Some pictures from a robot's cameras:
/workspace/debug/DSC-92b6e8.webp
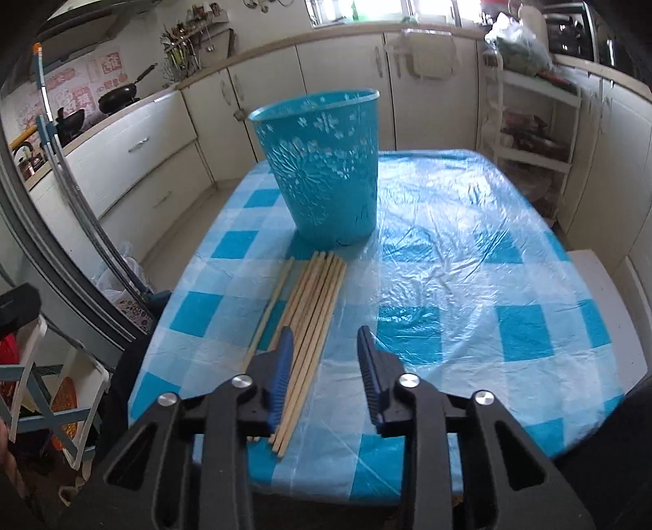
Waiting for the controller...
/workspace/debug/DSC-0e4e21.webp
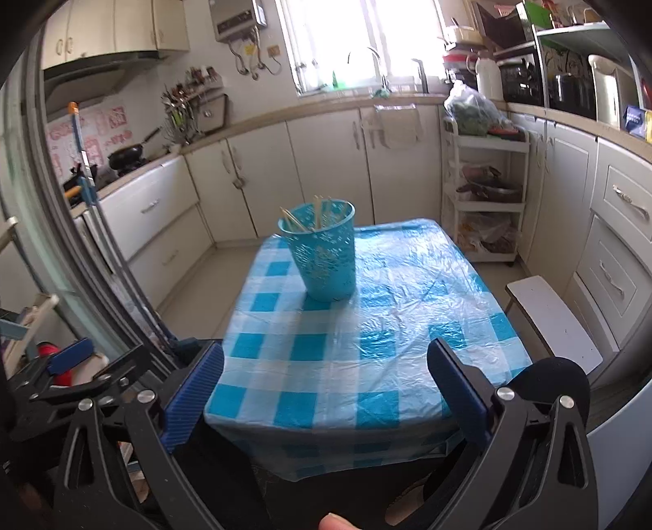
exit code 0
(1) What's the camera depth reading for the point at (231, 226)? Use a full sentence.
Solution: The distance from the camera to the point at (231, 226) is 1.532 metres.
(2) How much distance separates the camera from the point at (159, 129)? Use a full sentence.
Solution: From the look of it, the point at (159, 129) is 1.104 metres from the camera.
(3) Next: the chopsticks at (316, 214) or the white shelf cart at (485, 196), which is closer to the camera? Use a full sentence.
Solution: For the chopsticks at (316, 214) versus the white shelf cart at (485, 196), closer to the camera is the chopsticks.
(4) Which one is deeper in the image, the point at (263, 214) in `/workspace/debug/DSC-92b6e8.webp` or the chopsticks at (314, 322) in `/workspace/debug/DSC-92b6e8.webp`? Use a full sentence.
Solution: Of the pair the chopsticks at (314, 322) in `/workspace/debug/DSC-92b6e8.webp` and the point at (263, 214) in `/workspace/debug/DSC-92b6e8.webp`, the one farther out is the point at (263, 214) in `/workspace/debug/DSC-92b6e8.webp`.
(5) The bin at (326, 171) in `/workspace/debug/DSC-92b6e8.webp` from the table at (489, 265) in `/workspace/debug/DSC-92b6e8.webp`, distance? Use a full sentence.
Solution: distance from the bin at (326, 171) in `/workspace/debug/DSC-92b6e8.webp` to the table at (489, 265) in `/workspace/debug/DSC-92b6e8.webp` is roughly 0.189 metres
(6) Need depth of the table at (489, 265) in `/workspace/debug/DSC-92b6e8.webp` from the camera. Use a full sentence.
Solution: Looking through the camera, the table at (489, 265) in `/workspace/debug/DSC-92b6e8.webp` is about 0.222 metres away.
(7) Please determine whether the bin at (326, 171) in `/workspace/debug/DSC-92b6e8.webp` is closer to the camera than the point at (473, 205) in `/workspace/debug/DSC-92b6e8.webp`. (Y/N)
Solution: Y
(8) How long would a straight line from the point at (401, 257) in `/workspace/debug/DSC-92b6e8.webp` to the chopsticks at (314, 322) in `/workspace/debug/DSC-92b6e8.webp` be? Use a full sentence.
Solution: distance from the point at (401, 257) in `/workspace/debug/DSC-92b6e8.webp` to the chopsticks at (314, 322) in `/workspace/debug/DSC-92b6e8.webp` is roughly 0.114 metres
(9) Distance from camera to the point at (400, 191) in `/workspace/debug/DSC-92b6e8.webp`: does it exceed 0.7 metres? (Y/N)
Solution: N
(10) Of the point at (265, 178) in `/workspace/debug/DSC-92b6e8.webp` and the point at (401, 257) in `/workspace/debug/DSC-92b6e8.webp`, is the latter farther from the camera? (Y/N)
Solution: N
